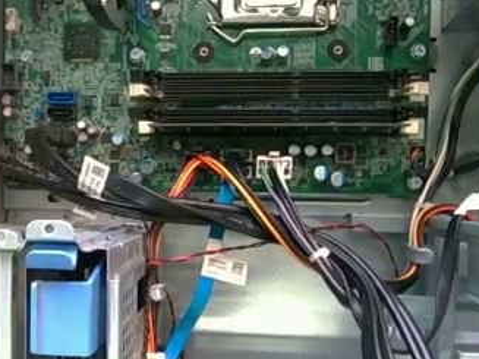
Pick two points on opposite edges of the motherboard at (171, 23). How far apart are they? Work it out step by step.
Actual size: about 24.0 cm
Edges: (4, 21), (429, 28)
Size in pixels = sqrt((429 - 4)^2 + (28 - 21)^2) = 425 px
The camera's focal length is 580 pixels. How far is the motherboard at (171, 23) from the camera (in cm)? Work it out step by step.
Distance = focal length * actual size / size in pixels = 580 * 24.0 / 425 = 32.8 cm
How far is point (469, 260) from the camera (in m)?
0.26
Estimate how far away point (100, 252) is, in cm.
21.7
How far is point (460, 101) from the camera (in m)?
0.31
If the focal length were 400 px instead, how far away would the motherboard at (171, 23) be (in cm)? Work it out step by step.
Distance = focal length * actual size / size in pixels = 400 * 24.0 / 425 = 22.6 cm
